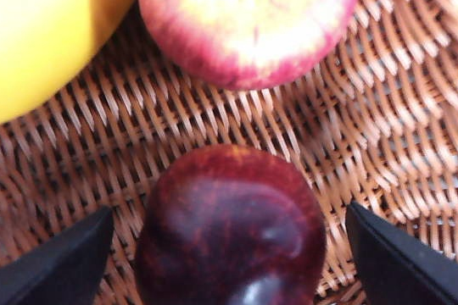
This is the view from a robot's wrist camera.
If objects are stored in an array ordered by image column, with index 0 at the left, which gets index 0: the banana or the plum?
The banana
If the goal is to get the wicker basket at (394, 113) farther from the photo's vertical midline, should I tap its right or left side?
Left
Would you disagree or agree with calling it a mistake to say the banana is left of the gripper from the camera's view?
Disagree
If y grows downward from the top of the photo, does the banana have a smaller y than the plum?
Yes
